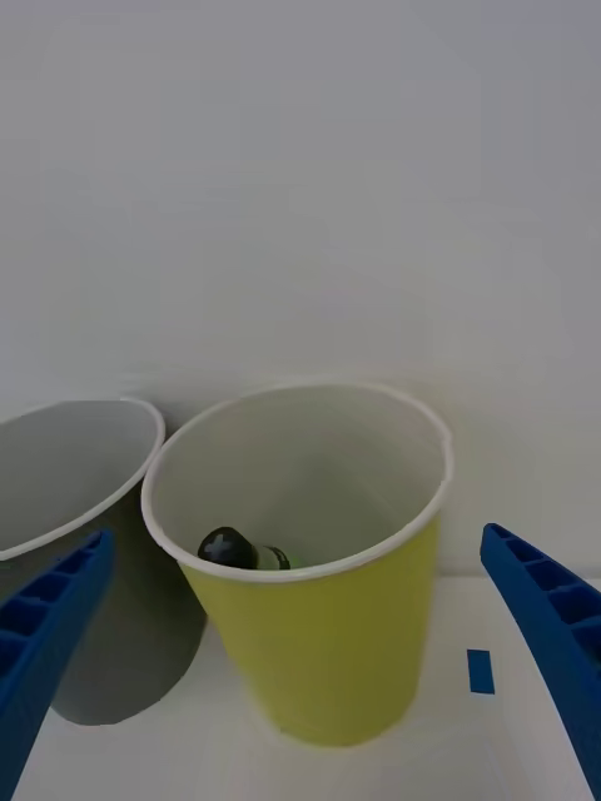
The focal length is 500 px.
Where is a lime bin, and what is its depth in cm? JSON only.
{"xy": [338, 651], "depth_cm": 30.6}
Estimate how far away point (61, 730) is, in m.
0.421
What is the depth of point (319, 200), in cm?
34.4
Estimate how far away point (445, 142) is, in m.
0.316
